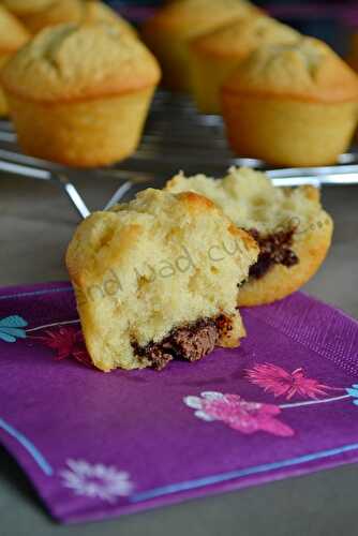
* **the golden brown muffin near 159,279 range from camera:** 17.0 in.
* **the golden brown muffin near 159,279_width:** 2.4 in.
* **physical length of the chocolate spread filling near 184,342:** 1.3 in.
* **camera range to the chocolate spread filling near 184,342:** 17.0 in.
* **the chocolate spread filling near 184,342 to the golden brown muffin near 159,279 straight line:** 0.9 in.
